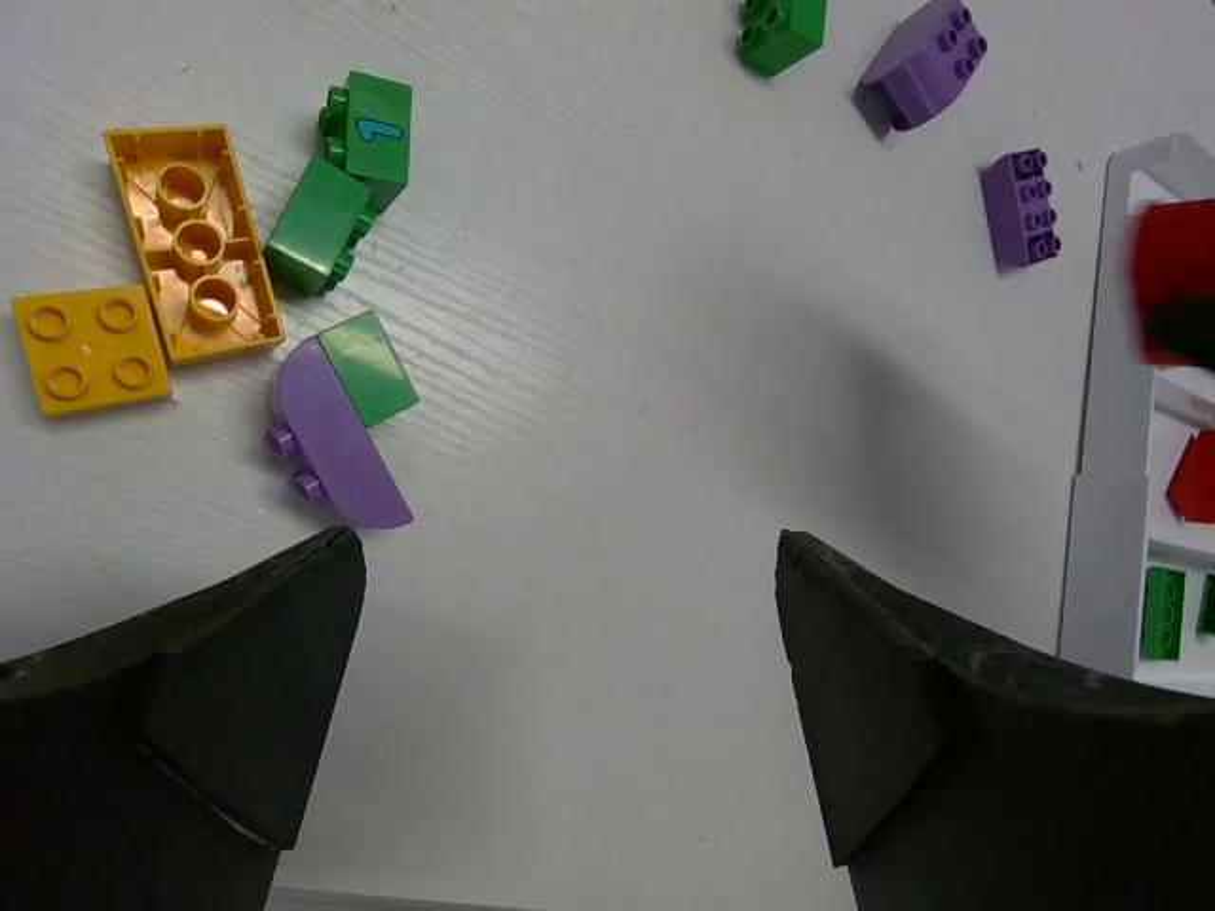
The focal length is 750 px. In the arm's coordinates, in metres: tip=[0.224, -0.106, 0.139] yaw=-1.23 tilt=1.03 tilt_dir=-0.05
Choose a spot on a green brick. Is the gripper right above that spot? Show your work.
Green brick: at (369, 369)
Going straight down, the gripper lands at: (409, 524)
Error right in the image: about -0.014 m
Error up in the image: about 0.047 m
Image right, in the arm's axes = (cos(yaw), sin(yaw)) = (cos(-1.23), sin(-1.23)) = (0.334, -0.942)
Image up, in the arm's axes = (-sin(yaw), cos(yaw)) = (0.942, 0.334)
Move = error right * image right + error up * image up = -0.014 * (0.334, -0.942) + 0.047 * (0.942, 0.334) = (0.040, 0.029) m
Target = tip + move = (0.224, -0.106) + (0.040, 0.029) = (0.264, -0.077) m
Distance to move = sqrt(0.040^2 + 0.029^2) = 0.049 m
Lined up (within 0.02 m)? 0.049 >= 0.02, so no
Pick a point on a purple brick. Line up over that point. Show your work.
Purple brick: at (1022, 219)
Going straight down, the gripper lands at: (409, 524)
Error right in the image: about 0.345 m
Error up in the image: about 0.164 m
Image right, in the arm's axes = (cos(yaw), sin(yaw)) = (cos(-1.23), sin(-1.23)) = (0.334, -0.942)
Image up, in the arm's axes = (-sin(yaw), cos(yaw)) = (0.942, 0.334)
Move = error right * image right + error up * image up = 0.345 * (0.334, -0.942) + 0.164 * (0.942, 0.334) = (0.270, -0.270) m
Target = tip + move = (0.224, -0.106) + (0.270, -0.270) = (0.494, -0.376) m
Distance to move = sqrt(0.270^2 + (-0.270)^2) = 0.382 m
Lined up already (within 0.02 m)? 0.382 >= 0.02, so no
